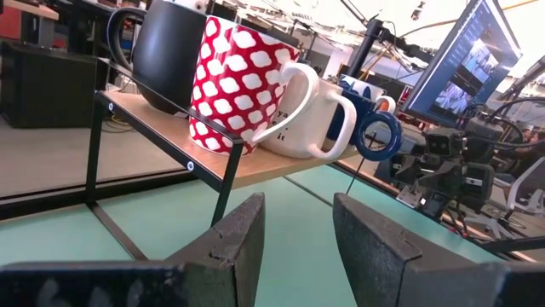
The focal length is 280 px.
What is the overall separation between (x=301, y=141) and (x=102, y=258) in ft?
0.78

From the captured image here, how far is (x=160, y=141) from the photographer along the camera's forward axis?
0.24 meters

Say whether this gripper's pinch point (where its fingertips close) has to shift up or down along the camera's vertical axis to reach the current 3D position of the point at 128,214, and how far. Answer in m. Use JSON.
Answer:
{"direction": "down", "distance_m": 0.055}

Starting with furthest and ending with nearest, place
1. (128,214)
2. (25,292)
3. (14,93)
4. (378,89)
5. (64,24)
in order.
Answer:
(64,24), (14,93), (378,89), (128,214), (25,292)

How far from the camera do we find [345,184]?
72.8cm

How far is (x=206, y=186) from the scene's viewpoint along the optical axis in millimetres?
484

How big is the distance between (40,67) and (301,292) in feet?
6.88

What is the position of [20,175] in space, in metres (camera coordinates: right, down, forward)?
(-1.205, 0.089, 1.294)

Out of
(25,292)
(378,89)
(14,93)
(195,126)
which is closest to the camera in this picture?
(25,292)

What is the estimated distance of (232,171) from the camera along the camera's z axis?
0.654 feet

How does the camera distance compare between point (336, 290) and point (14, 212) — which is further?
point (336, 290)

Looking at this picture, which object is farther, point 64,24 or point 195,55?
point 64,24

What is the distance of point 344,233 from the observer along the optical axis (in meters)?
0.09

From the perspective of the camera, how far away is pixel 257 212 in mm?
86

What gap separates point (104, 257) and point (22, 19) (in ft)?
8.96

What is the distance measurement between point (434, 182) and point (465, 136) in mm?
134

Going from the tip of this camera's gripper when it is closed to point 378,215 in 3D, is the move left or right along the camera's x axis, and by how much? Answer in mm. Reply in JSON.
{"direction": "right", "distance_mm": 21}

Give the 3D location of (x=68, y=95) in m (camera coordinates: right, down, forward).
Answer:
(-1.380, -0.404, 1.825)

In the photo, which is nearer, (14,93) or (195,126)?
(195,126)

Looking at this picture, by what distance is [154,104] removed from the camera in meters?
0.29

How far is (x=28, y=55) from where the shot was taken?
5.251ft

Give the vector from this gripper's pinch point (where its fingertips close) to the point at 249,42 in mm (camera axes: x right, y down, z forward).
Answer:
(-29, -103, 93)

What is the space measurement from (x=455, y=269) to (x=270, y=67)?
0.636ft

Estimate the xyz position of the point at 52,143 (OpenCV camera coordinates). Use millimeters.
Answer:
(-1339, -77, 1642)

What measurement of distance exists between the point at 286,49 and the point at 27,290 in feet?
0.69

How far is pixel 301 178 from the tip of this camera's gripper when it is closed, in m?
0.56

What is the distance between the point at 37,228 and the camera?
28.7cm
